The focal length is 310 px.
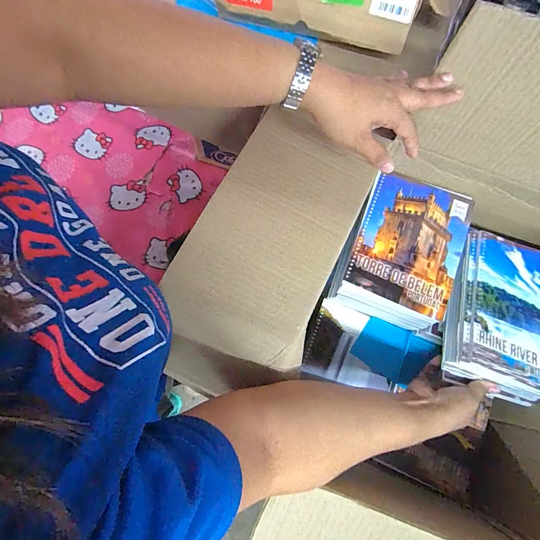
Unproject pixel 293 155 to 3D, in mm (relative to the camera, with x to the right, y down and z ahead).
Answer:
(31, -151, 414)

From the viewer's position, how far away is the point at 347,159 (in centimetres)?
42.2

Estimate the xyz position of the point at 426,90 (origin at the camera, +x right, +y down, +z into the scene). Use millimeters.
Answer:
(165, -190, 332)

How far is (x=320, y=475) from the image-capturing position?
1.006 ft

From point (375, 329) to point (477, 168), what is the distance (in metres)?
0.280

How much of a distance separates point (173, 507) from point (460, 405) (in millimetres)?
358

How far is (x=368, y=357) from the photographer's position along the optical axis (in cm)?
51.6

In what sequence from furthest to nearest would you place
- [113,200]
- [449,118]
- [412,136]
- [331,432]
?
[113,200] → [449,118] → [412,136] → [331,432]

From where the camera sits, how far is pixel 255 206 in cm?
38.9

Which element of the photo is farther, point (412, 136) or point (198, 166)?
point (198, 166)

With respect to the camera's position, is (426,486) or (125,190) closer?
(426,486)

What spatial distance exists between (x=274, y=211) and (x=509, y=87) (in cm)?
27.6

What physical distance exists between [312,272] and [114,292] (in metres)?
0.214

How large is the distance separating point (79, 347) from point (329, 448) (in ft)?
0.781

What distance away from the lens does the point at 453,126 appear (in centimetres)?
38.6

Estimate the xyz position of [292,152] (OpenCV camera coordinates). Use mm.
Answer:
(30, -156, 415)

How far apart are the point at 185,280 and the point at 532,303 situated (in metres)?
0.464

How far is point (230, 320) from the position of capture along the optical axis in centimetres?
36.2

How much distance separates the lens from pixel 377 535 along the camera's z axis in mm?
317

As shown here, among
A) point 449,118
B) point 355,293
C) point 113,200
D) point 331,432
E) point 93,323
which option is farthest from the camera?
point 113,200

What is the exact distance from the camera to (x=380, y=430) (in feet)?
1.097

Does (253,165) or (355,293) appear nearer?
(253,165)

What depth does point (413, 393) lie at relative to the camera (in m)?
0.408
